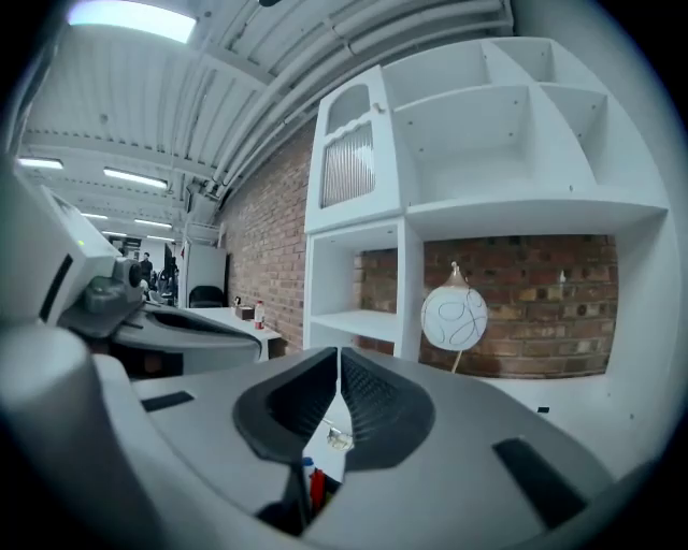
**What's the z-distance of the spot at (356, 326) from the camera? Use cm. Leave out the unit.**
37.6

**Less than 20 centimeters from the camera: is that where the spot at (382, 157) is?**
no

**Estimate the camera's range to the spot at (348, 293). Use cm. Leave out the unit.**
61.1

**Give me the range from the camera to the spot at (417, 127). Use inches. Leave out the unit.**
14.4

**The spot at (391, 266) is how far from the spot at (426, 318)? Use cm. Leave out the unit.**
36.3

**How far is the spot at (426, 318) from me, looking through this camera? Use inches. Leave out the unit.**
11.3

